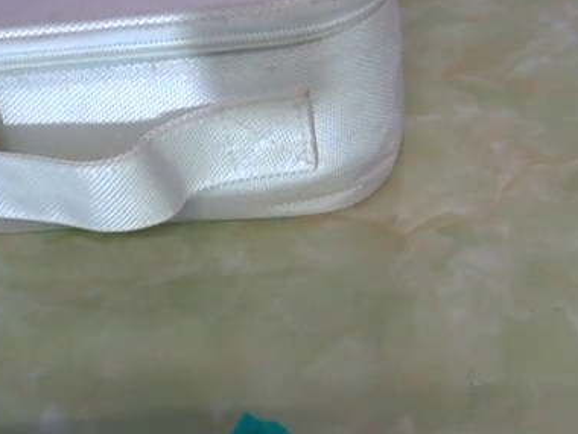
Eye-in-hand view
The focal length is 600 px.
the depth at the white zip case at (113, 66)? Approx. 19.8 centimeters
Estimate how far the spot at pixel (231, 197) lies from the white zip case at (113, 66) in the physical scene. Approx. 6.5 centimeters
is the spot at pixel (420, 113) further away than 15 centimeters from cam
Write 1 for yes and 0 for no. 1
